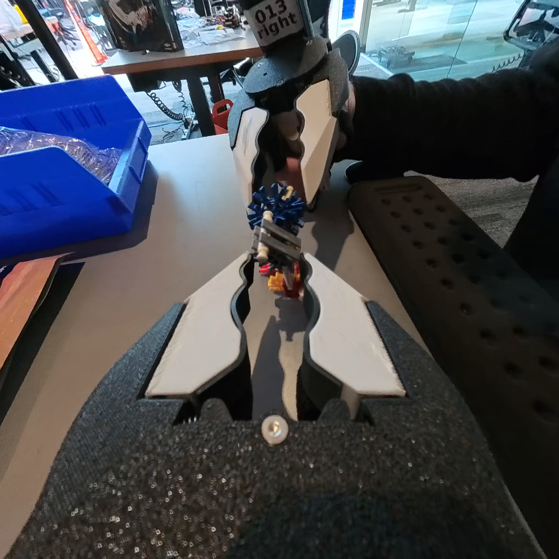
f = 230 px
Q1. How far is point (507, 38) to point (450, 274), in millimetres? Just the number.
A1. 3799

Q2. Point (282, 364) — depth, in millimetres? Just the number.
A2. 175

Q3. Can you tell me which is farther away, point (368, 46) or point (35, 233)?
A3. point (368, 46)

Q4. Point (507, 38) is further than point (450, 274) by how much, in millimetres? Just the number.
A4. 2112

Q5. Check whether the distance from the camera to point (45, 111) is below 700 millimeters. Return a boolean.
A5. True

